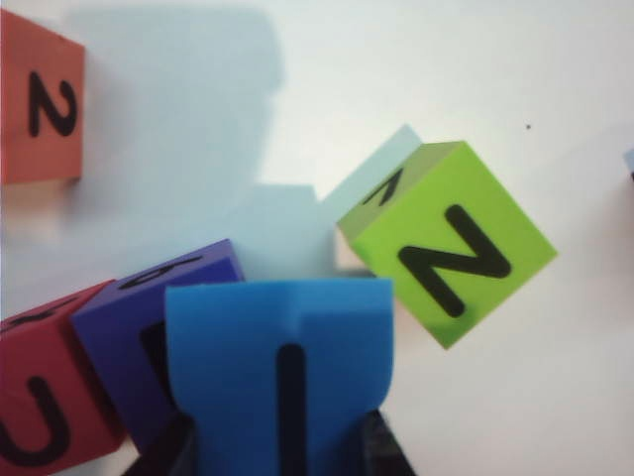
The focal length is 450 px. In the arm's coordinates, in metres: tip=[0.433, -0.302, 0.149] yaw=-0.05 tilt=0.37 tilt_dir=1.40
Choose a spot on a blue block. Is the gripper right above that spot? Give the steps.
Blue block: pixel (280, 366)
Spot straight below the gripper: (282, 413)
Error right in the image ≈ -0.001 m
Error up in the image ≈ 0.010 m
Image right, in the arm's axes = (cos(yaw), sin(yaw)) = (cos(-0.05), sin(-0.05)) = (0.999, -0.050)
Image up, in the arm's axes = (-sin(yaw), cos(yaw)) = (0.050, 0.999)
Move = error right × image right + error up × image up = -0.001 × (0.999, -0.050) + 0.010 × (0.050, 0.999) = (0.000, 0.010) m
Goal = tip + move = (0.433, -0.302) + (0.000, 0.010) = (0.433, -0.292) m
Distance to move = √(0.000² + 0.010²) = 0.010 m
Lined up (within 0.02 m)? 0.010 < 0.02, so yes
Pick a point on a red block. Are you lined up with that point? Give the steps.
Red block: pixel (60, 423)
Spot straight below the gripper: (282, 413)
Error right in the image ≈ -0.077 m
Error up in the image ≈ -0.035 m
Image right, in the arm's axes = (cos(yaw), sin(yaw)) = (cos(-0.05), sin(-0.05)) = (0.999, -0.050)
Image up, in the arm's axes = (-sin(yaw), cos(yaw)) = (0.050, 0.999)
Move = error right × image right + error up × image up = -0.077 × (0.999, -0.050) + (-0.035) × (0.050, 0.999) = (-0.079, -0.031) m
Goal = tip + move = (0.433, -0.302) + (-0.079, -0.031) = (0.354, -0.333) m
Distance to move = √((-0.079)² + (-0.031)²) = 0.085 m
Lined up (within 0.02 m)? 0.085 ≥ 0.02, so no
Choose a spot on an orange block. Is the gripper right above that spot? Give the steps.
Orange block: pixel (43, 63)
Spot straight below the gripper: (282, 413)
Error right in the image ≈ -0.083 m
Error up in the image ≈ 0.085 m
Image right, in the arm's axes = (cos(yaw), sin(yaw)) = (cos(-0.05), sin(-0.05)) = (0.999, -0.050)
Image up, in the arm's axes = (-sin(yaw), cos(yaw)) = (0.050, 0.999)
Move = error right × image right + error up × image up = -0.083 × (0.999, -0.050) + 0.085 × (0.050, 0.999) = (-0.079, 0.089) m
Goal = tip + move = (0.433, -0.302) + (-0.079, 0.089) = (0.354, -0.213) m
Distance to move = √((-0.079)² + 0.089²) = 0.119 m
Lined up (within 0.02 m)? 0.119 ≥ 0.02, so no
